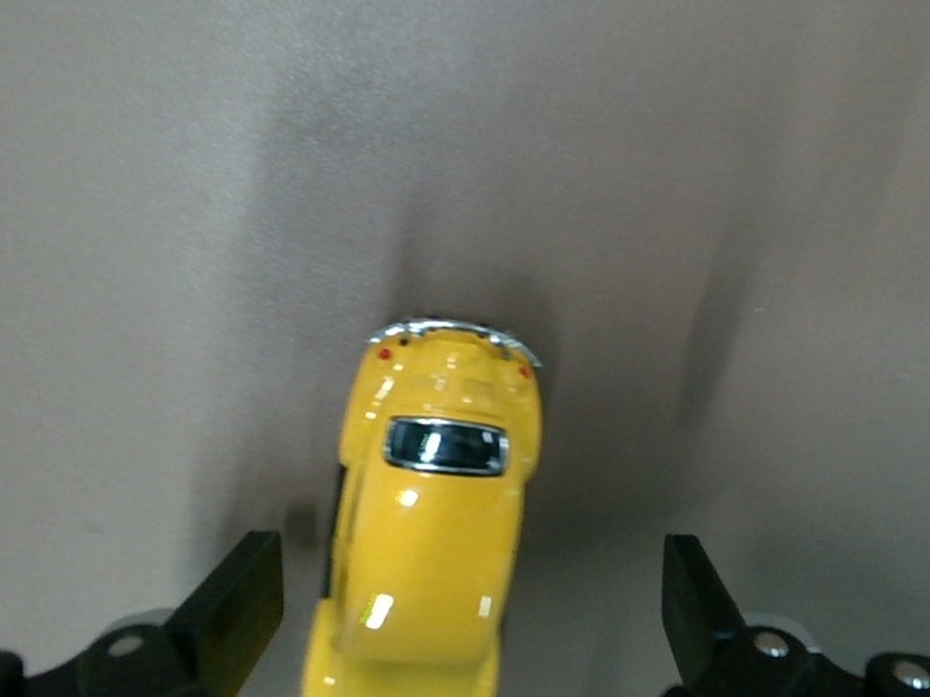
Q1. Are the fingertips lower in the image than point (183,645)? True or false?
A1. False

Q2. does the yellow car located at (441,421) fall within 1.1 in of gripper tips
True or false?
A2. False

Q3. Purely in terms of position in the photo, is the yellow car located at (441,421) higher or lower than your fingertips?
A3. Higher

